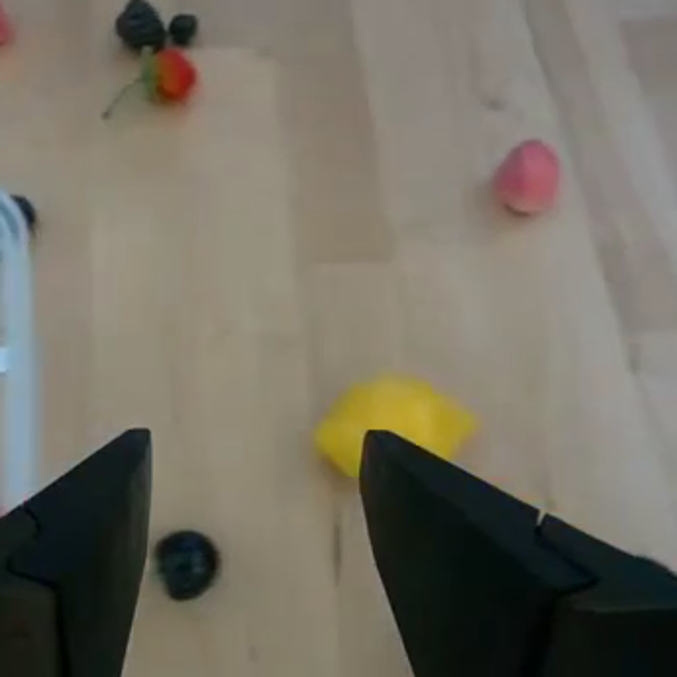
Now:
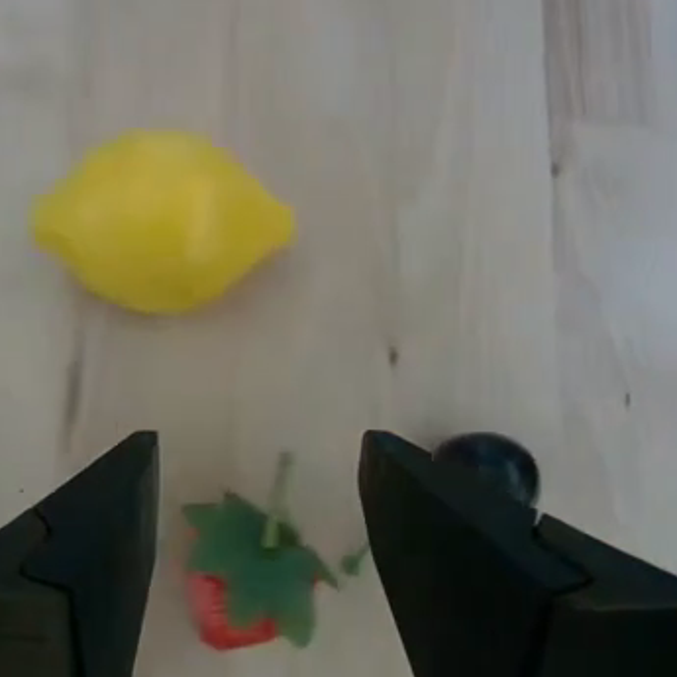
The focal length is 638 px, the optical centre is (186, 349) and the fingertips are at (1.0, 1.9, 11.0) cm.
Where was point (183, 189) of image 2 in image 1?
[409, 410]
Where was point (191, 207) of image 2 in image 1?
[416, 420]
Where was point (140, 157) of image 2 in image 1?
[378, 396]
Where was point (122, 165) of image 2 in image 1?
[371, 400]
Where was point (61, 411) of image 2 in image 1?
[331, 559]
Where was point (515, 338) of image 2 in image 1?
[631, 486]
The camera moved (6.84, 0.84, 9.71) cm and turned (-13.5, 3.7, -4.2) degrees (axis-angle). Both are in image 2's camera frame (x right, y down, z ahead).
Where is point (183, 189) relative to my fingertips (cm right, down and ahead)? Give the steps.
Same point in image 1: (409, 410)
Lens distortion: small
Corrected for the turn = (409, 410) rotated by (13.5, -3.7, 4.2) degrees = (365, 274)
Shift in x = 365 − 183 = 182 px
Pixels from centre = 365 − 186 = 179 px
Depth = (focal length × move right − pixels from centre × move ahead) / shift = (638 × 6.84 − 179 × 9.71) / 182 = (4363.92 − 1738.09) / 182 = 2625.83 / 182 = 14.4 cm
Right of the camera = (x − centre x) × depth / focal length = (183 − 186) × 14.4 / 638 = -0.1 cm
Down from the camera = (y − centre y) × depth / focal length = (189 − 349) × 14.4 / 638 = -3.6 cm
From the fingertips = (right, down, depth) − fingertips = (-0.1, -3.6, 14.4) − (1.0, 1.9, 11.0) = (-1.1, -5.5, 3.4) cm
If I closed now, would that point be between the fingertips? no
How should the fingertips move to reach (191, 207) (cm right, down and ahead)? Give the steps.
Same point in image 1: (416, 420)
Lens distortion: small
Corrected for the turn = (416, 420) rotated by (13.5, -3.7, 4.2) degrees = (370, 284)
Shift in x = 370 − 191 = 179 px
Pixels from centre = 370 − 186 = 184 px
Depth = (focal length × move right − pixels from centre × move ahead) / shift = (638 × 6.84 − 184 × 9.71) / 179 = (4363.92 − 1786.64) / 179 = 2577.28 / 179 = 14.4 cm
Right of the camera = (x − centre x) × depth / focal length = (191 − 186) × 14.4 / 638 = 0.1 cm
Down from the camera = (y − centre y) × depth / focal length = (207 − 349) × 14.4 / 638 = -3.2 cm
From the fingertips = (right, down, depth) − fingertips = (0.1, -3.2, 14.4) − (1.0, 1.9, 11.0) = (-0.9, -5.1, 3.4) cm
If I closed now, would that point be between the fingertips? no
